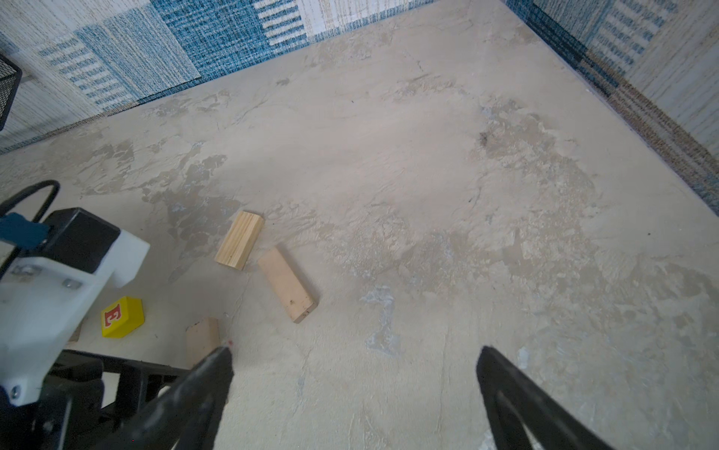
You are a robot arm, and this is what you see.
Query: If a grasp were aimed at the exact centre of this view, on which side of the gripper would the grained pine block near x=243, y=233 be, left or right?
Result: left
Query: Should the gripper head left in the camera's view if it wants to get sideways closer to the yellow block near x=123, y=316?
Result: yes
Query: If a scanner bar swept this photo starting at its right side, which would it pass over sooner, the yellow block near x=123, y=316 or the grained pine block near x=243, y=233?
Result: the grained pine block
